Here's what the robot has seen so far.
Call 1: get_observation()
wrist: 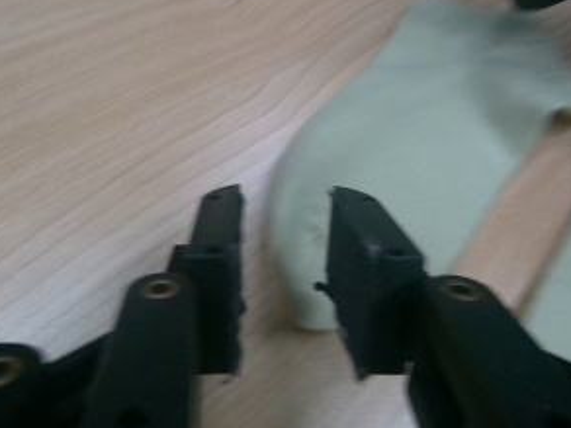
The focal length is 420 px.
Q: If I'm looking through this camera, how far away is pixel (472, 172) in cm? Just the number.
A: 17.7
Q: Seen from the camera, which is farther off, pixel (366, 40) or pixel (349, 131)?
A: pixel (366, 40)
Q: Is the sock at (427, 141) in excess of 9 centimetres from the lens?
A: yes
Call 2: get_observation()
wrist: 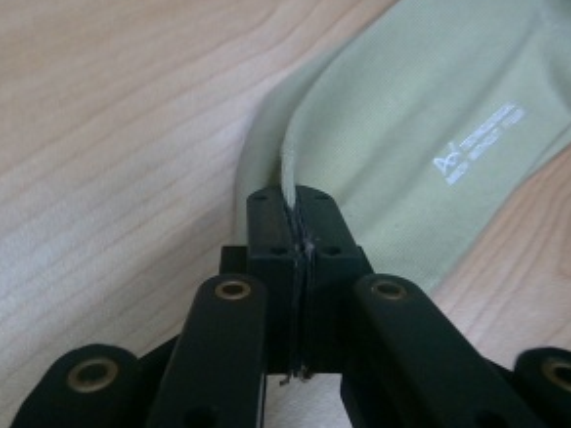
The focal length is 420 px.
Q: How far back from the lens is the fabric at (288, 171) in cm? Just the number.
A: 10.2
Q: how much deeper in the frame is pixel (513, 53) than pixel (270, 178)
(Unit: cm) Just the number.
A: 4.9
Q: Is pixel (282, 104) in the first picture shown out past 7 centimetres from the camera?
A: yes
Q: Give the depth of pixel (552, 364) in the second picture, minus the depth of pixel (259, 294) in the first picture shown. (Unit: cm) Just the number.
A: -7.7
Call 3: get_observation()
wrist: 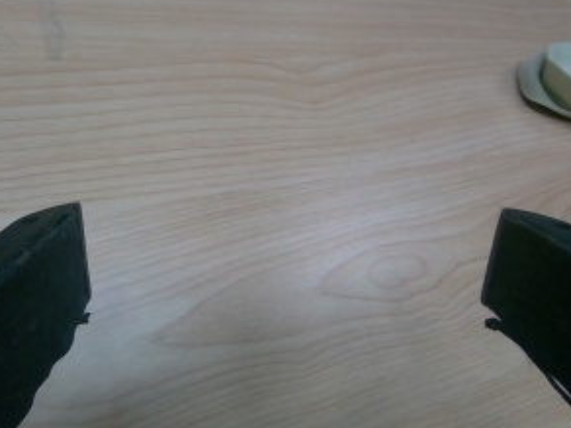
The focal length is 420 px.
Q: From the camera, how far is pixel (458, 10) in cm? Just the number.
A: 33.1
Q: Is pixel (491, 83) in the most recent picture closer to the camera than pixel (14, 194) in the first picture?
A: no
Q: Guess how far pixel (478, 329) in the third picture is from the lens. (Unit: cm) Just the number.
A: 15.0
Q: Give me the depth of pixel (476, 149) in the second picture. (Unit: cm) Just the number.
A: 13.2
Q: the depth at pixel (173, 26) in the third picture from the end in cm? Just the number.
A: 19.1
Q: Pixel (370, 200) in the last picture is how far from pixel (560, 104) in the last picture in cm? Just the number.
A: 15.6
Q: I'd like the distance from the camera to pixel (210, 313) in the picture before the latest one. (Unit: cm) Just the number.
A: 6.6
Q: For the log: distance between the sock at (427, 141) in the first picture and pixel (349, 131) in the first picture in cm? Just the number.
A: 3.3
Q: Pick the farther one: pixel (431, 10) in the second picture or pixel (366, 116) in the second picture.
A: pixel (431, 10) in the second picture
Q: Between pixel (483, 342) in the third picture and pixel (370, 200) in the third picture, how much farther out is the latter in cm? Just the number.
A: 2.9
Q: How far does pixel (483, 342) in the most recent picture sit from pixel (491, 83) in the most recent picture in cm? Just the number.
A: 18.2
